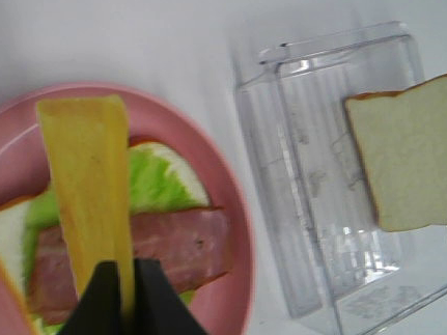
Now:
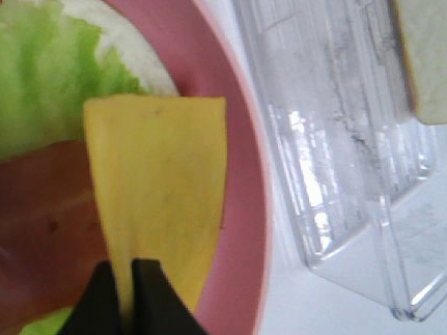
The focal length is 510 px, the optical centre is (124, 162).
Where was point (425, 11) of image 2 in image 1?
[377, 159]
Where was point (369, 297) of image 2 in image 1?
[324, 331]
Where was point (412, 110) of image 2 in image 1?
[376, 221]
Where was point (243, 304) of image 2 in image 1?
[239, 318]
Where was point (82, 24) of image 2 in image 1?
[160, 160]
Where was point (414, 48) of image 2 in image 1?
[373, 180]
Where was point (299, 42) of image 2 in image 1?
[289, 172]
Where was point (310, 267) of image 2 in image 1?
[296, 315]
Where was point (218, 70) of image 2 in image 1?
[228, 185]
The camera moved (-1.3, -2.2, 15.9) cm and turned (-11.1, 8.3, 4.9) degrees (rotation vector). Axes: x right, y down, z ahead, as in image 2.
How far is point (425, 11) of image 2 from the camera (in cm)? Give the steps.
Match in image 1: (377, 159)
Lens distortion: small
Corrected for the turn = (377, 159) rotated by (11.1, -8.3, -4.9) degrees = (290, 44)
Disparity in x = 290 - 425 = -135 px
Pixels from centre = 290 - 124 = 166 px
Depth = (focal length · move right - pixels from centre · move ahead) / disparity = (510 · (-1.3) - 166 · 15.9) / (-135) = (-663 - 2639.4) / (-135) = -3302.4 / (-135) = 24.5 cm
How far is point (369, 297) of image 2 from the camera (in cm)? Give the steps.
Match in image 1: (324, 331)
Lens distortion: small
Corrected for the turn = (324, 331) rotated by (11.1, -8.3, -4.9) degrees = (245, 209)
Disparity in x = 245 - 369 = -124 px
Pixels from centre = 245 - 124 = 121 px
Depth = (focal length · move right - pixels from centre · move ahead) / disparity = (510 · (-1.3) - 121 · 15.9) / (-124) = (-663 - 1923.9) / (-124) = -2586.9 / (-124) = 20.9 cm
